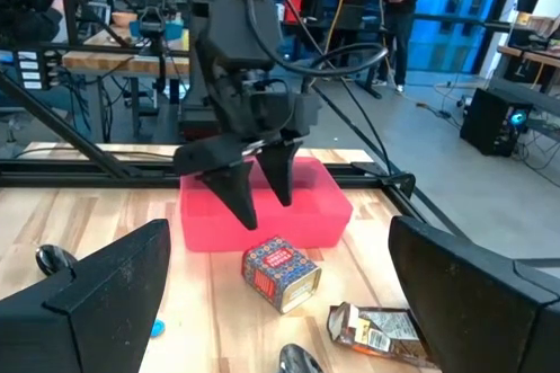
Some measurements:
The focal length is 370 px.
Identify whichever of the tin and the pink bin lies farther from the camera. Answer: pink bin
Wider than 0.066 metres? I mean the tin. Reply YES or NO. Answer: YES.
